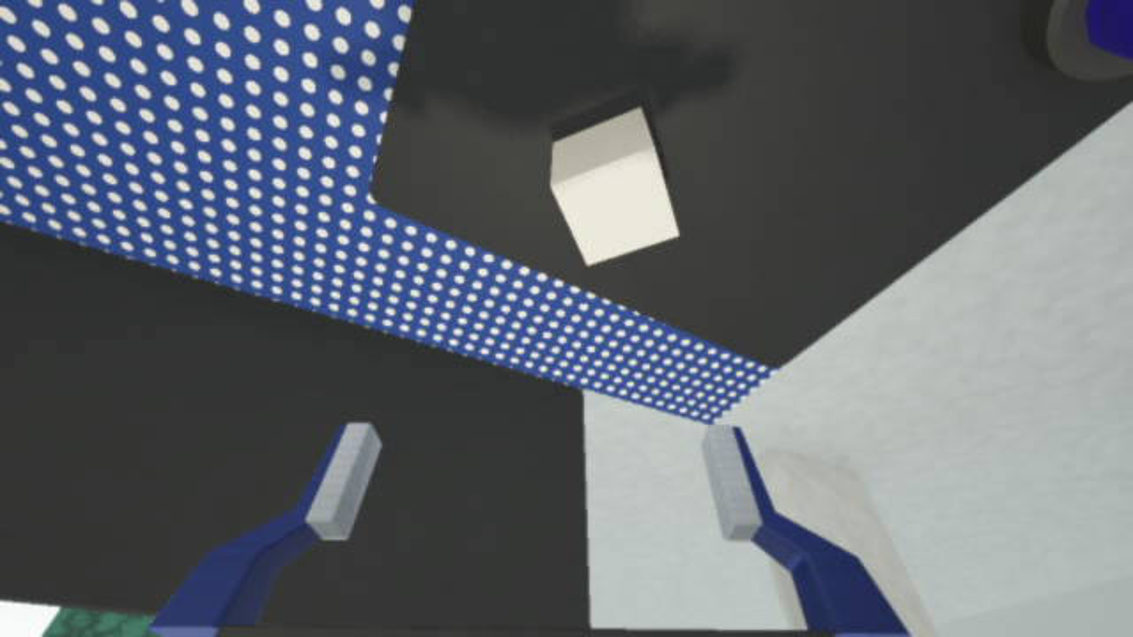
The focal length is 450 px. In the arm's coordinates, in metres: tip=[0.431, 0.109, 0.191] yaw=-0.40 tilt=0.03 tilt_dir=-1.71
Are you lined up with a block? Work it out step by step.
Block: pixel (611, 188)
Where the gripper would land: (553, 166)
Offset right in the image ≈ 0.030 m
Offset up in the image ≈ 0.013 m, ignoring height (the point only appears below the landing spot because of the viewpoint)
Image right, in the arm's axes = (cos(yaw), sin(yaw)) = (cos(-0.40), sin(-0.40)) = (0.921, -0.389)
Image up, in the arm's axes = (-sin(yaw), cos(yaw)) = (0.389, 0.921)
Move = offset right * image right + offset up * image up = 0.030 * (0.921, -0.389) + 0.013 * (0.389, 0.921) = (0.033, 0.000) m
New position = tip + move = (0.431, 0.109) + (0.033, 0.000) = (0.464, 0.109) m
Distance to move = sqrt(0.033^2 + 0.000^2) = 0.033 m
Lined up (within 0.02 m)? 0.033 >= 0.02, so no
